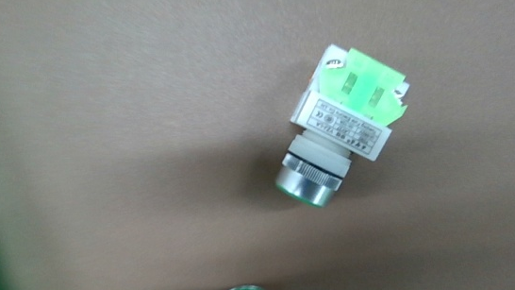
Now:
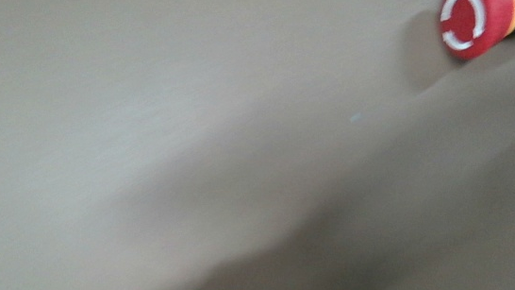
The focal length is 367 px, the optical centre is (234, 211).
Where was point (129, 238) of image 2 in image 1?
[167, 23]
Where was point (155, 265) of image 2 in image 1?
[184, 72]
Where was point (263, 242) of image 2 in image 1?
hidden
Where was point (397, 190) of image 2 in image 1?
[505, 98]
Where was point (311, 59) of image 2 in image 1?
out of view
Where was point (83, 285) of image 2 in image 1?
[90, 62]
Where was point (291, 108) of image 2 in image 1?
out of view
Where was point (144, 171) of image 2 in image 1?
out of view
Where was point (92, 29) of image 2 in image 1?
out of view
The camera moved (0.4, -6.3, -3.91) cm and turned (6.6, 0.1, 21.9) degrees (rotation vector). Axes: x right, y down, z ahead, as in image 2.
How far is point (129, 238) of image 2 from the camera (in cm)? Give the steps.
Match in image 1: (167, 23)
Lens distortion: small
Without the rotation = (167, 23) rotated by (-6.6, -0.1, -21.9) degrees = (115, 109)
Disparity in y = 109 − 238 = -129 px
Pixels from centre = 109 − 211 = -102 px
Depth = (focal length × move down − pixels from centre × move ahead) / disparity = (367 × (-6.3) − (-102) × (-3.91)) / (-129) = (-2312.1 − 398.82) / (-129) = -2710.92 / (-129) = 21.0 cm
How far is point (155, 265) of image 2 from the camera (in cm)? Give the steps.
Match in image 1: (184, 72)
Lens distortion: small
Without the rotation = (184, 72) rotated by (-6.6, -0.1, -21.9) degrees = (146, 145)
Disparity in y = 145 − 265 = -120 px
Pixels from centre = 145 − 211 = -66 px
Depth = (focal length × move down − pixels from centre × move ahead) / disparity = (367 × (-6.3) − (-66) × (-3.91)) / (-120) = (-2312.1 − 258.06) / (-120) = -2570.16 / (-120) = 21.4 cm
